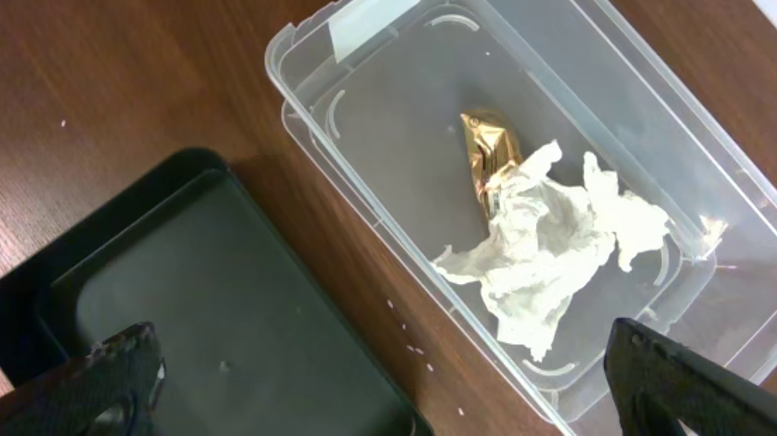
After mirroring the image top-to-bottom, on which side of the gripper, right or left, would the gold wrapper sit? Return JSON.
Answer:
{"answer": "right"}
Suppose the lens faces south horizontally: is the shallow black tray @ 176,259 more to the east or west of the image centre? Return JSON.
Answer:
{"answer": "east"}
